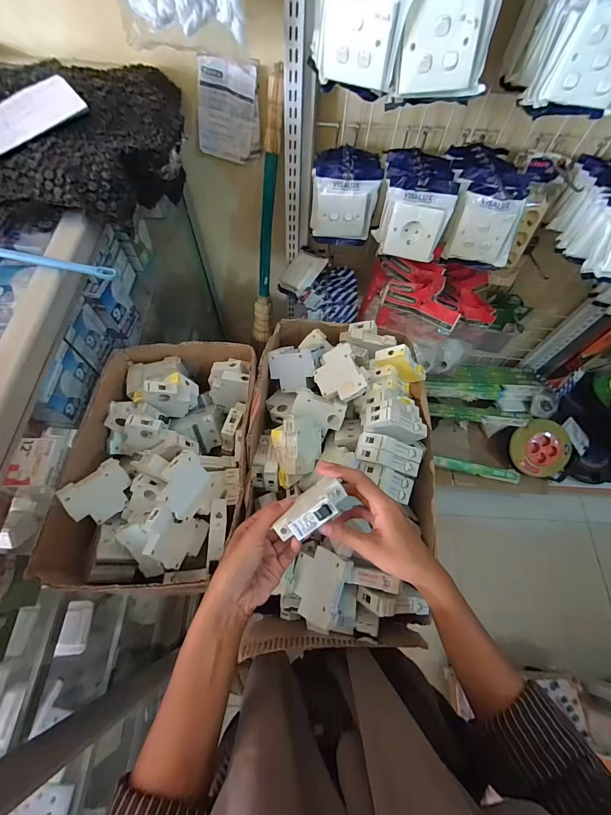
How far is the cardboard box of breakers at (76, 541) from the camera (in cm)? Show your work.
Edges: (200, 341), (110, 591)
Actual span ~ 37.1 cm
Span in the image = sqrt((200 - 110)**2 + (591 - 341)**2) = 266 px
Focal length ~ 350 px
Depth = focal length * actual span / span in the image = 350 * 37.1 / 266 = 48.8 cm
